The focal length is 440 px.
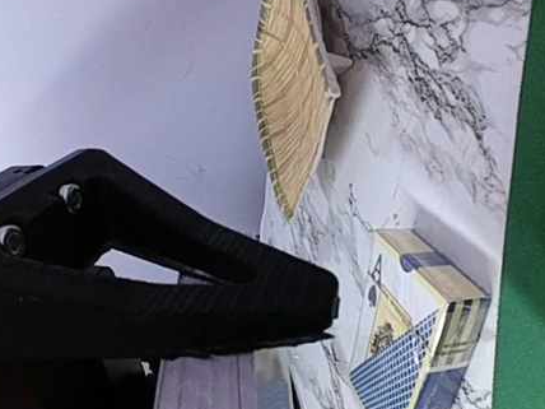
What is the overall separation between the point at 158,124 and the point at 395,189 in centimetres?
37.5

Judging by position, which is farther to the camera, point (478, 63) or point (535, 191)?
point (478, 63)

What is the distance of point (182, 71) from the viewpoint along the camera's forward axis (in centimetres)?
49.7

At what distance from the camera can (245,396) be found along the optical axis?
0.198 ft

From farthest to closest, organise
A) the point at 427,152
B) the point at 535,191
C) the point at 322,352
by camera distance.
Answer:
the point at 322,352, the point at 427,152, the point at 535,191

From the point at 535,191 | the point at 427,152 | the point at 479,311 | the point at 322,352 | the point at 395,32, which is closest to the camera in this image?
the point at 535,191

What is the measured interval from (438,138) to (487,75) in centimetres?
4.0

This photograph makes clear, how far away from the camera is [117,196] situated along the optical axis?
10.1cm

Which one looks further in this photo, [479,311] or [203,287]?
[479,311]

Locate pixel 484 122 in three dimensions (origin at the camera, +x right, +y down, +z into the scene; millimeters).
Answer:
(78, -31, 148)

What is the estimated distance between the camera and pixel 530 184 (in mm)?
124

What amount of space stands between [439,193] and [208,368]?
0.468 ft

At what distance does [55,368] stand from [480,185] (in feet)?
0.513

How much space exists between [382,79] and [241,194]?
0.382 m

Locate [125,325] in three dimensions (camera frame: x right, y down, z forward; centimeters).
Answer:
(-2.4, 2.0, 6.7)

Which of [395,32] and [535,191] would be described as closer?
[535,191]

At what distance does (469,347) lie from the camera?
150 mm

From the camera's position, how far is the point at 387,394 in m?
0.179

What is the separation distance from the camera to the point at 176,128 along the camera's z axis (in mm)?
531

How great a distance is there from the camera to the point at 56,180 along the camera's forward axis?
0.309 ft

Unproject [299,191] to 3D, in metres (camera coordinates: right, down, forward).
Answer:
(0.019, -0.009, 0.299)

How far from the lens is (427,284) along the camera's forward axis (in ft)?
0.506

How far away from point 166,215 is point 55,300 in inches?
1.41
